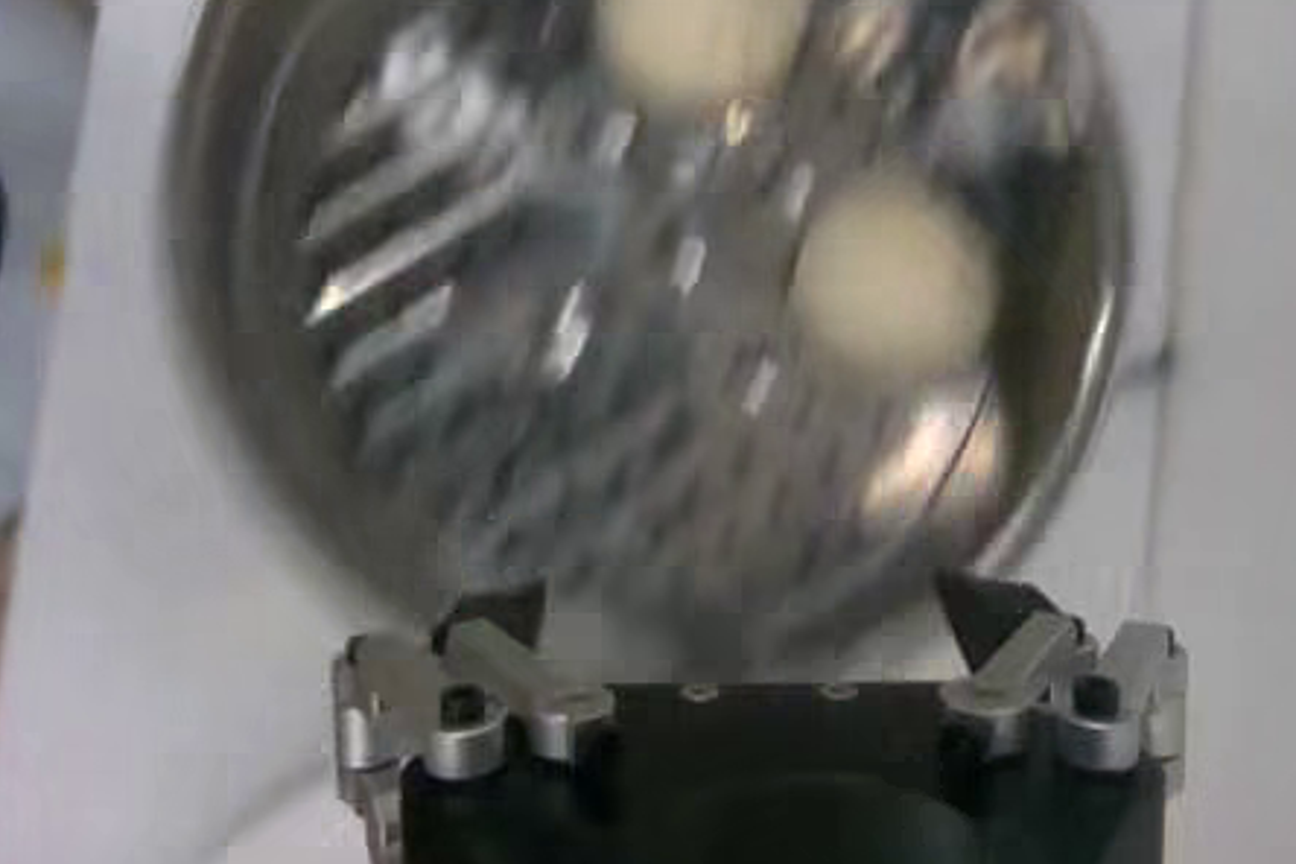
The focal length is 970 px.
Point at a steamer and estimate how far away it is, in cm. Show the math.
Pixel: (284, 407)
Opposite edges: (173, 239), (1128, 239)
Span in pixels = 1128 - 173 = 955 px
Real span ~ 27.7 cm
Distance from the camera = focal length * real span / span in pixels = 970 * 27.7 / 955 = 28.1 cm
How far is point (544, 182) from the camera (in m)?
0.344
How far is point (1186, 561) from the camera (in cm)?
56.2
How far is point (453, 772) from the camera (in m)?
0.142
